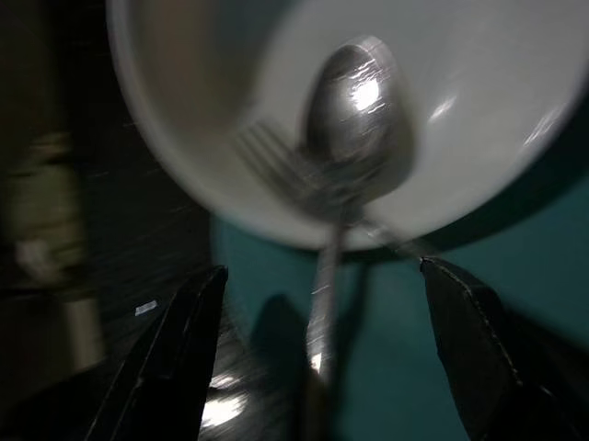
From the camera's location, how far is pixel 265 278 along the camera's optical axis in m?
0.138

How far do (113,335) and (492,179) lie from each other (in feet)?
0.518

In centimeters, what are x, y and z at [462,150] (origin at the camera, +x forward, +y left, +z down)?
(11.9, -5.2, -1.9)

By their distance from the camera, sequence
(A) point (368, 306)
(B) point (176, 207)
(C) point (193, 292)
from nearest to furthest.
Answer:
(C) point (193, 292) → (A) point (368, 306) → (B) point (176, 207)

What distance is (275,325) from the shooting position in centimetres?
12.6

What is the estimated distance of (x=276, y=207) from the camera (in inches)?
4.98

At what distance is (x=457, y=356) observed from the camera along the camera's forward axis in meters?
0.085

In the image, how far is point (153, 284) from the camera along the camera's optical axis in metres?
0.163

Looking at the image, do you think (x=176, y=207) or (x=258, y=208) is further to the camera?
(x=176, y=207)

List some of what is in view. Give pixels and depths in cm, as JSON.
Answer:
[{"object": "fork", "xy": [276, 164], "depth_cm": 13.5}]

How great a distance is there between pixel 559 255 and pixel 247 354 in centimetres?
10.2

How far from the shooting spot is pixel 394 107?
12.9cm

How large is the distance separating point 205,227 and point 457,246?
103mm

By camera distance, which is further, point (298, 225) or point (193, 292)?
point (298, 225)

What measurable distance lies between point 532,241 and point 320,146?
0.073 m

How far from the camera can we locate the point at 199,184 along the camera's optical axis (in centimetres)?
13.0

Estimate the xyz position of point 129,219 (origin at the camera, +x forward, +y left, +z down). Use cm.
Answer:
(18.8, 8.5, 0.4)

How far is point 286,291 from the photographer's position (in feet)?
0.435
